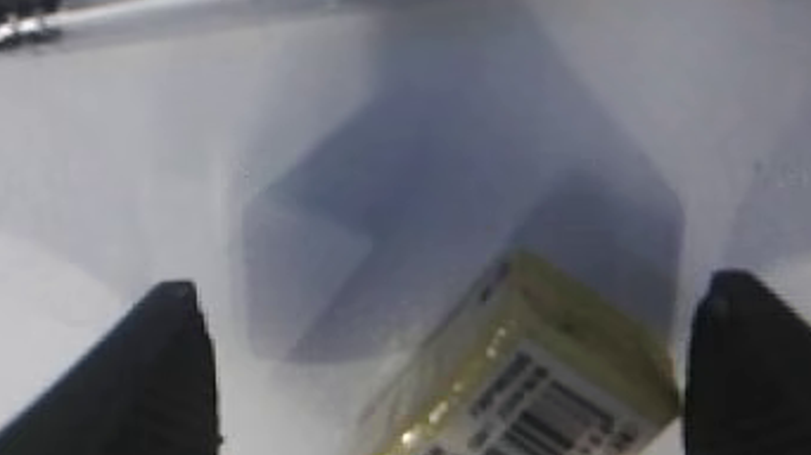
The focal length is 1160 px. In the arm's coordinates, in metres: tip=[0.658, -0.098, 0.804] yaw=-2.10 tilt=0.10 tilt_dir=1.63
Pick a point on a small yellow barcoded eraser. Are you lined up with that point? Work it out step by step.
Small yellow barcoded eraser: at (513, 453)
Going straight down, the gripper lands at: (441, 309)
Error right in the image ≈ 0.008 m
Error up in the image ≈ -0.012 m
Image right, in the arm's axes = (cos(yaw), sin(yaw)) = (cos(-2.10), sin(-2.10)) = (-0.505, -0.863)
Image up, in the arm's axes = (-sin(yaw), cos(yaw)) = (0.863, -0.505)
Move = error right × image right + error up × image up = 0.008 × (-0.505, -0.863) + (-0.012) × (0.863, -0.505) = (-0.014, -0.001) m
Target = tip + move = (0.658, -0.098) + (-0.014, -0.001) = (0.644, -0.099) m
Distance to move = √((-0.014)² + (-0.001)²) = 0.014 m
Lined up (within 0.02 m)? 0.014 < 0.02, so yes
